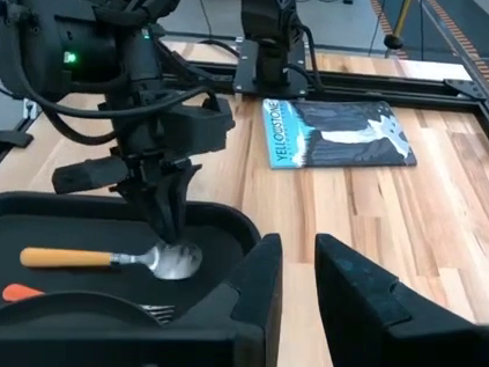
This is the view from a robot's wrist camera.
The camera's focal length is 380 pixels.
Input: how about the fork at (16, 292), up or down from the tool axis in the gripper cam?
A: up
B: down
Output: B
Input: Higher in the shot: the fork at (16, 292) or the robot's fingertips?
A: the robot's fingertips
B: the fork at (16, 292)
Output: A
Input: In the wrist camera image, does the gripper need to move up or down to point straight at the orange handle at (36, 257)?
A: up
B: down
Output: B
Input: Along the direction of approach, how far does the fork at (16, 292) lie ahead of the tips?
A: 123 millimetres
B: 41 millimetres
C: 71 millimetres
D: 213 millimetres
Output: D
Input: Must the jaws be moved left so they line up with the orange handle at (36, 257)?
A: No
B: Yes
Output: B
